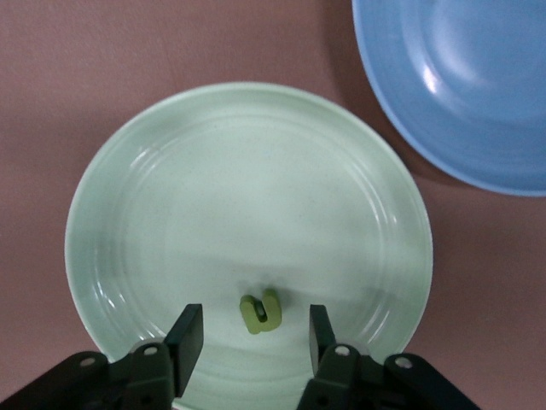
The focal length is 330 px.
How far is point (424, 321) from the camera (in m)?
0.213
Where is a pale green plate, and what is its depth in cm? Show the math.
Position in the image: (235, 190)
Opposite edges: (87, 328), (401, 162)
Apparent size = √((401 - 87)² + (328 - 162)²) = 355 px
Physical size ≈ 19.3 cm
Depth = focal length · physical size / apparent size = 330 · 19.3 / 355 = 17.9 cm
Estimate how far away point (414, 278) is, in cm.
18.1
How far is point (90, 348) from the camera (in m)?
0.223
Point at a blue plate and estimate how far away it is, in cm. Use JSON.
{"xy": [455, 67], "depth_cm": 17.0}
